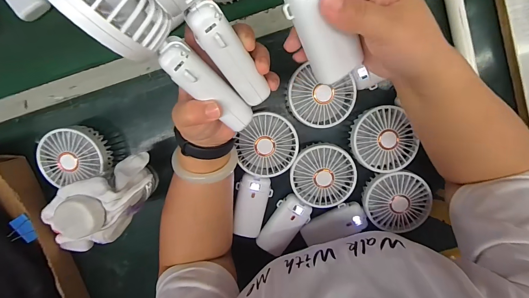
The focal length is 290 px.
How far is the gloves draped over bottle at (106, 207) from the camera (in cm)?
33.1
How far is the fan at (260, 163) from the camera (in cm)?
41.0
